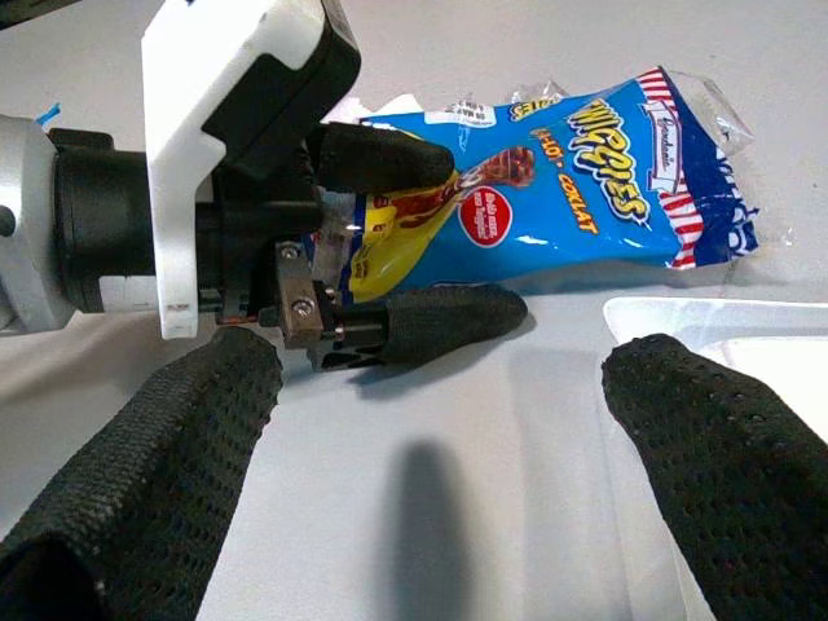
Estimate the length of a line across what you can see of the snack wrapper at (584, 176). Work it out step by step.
True span ~ 13.2 cm
Opposite edges: (357, 199), (727, 162)
Apparent span = sqrt((727 - 357)**2 + (199 - 162)**2) = 372 px
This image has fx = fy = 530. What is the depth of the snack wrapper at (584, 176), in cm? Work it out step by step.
Depth = focal length * true span / apparent span = 530 * 13.2 / 372 = 18.8 cm
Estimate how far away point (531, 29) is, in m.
0.350
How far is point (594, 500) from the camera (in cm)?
13.7
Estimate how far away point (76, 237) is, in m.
0.132
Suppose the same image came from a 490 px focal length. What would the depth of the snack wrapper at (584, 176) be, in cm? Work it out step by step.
Depth = focal length * true span / apparent span = 490 * 13.2 / 372 = 17.4 cm
